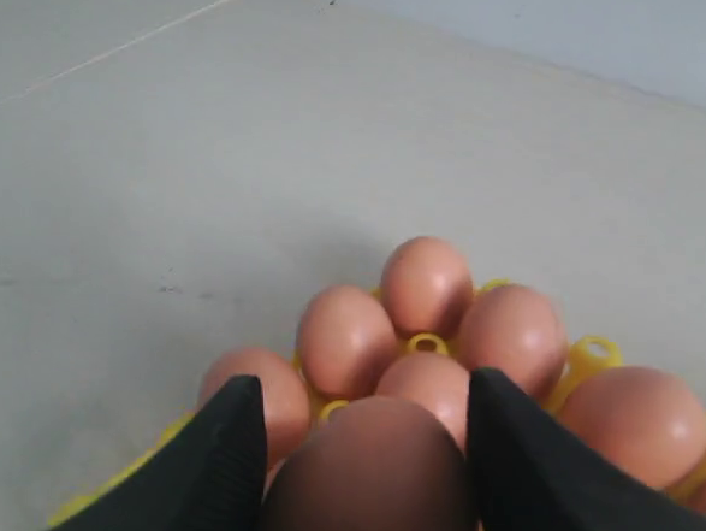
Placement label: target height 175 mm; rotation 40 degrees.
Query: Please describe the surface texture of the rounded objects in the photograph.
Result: Smooth and plain
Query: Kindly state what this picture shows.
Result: The picture shows a dark two-fingered gripper at a brown egg, with more eggs in a yellow tray on a grey surface.
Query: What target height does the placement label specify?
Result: 175 mm
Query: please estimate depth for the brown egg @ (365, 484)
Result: 3.5 inches
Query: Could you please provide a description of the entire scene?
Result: Several brown eggs rest in a yellow tray on a plain grey surface. In the foreground, two dark gripper fingers are positioned on either side of one egg. The surface beyond the tray is mostly empty, with a few small marks and a thin pale line.
